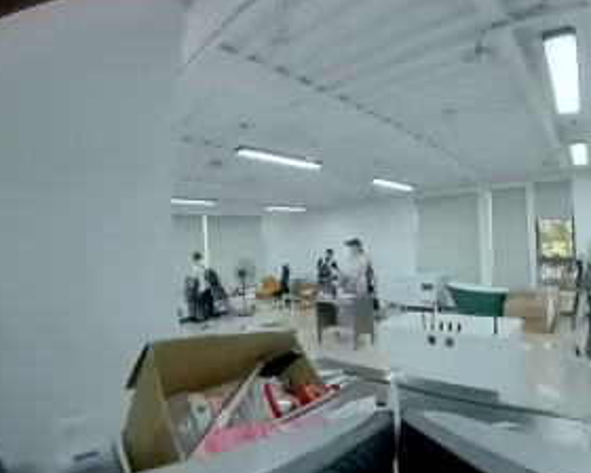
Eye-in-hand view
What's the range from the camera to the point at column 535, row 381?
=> 7.7 feet
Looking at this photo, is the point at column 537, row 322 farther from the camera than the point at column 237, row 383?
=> yes
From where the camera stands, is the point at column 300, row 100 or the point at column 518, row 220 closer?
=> the point at column 300, row 100
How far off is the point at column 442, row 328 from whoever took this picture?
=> 9.4 feet
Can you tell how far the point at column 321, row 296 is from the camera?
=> 15.3 feet
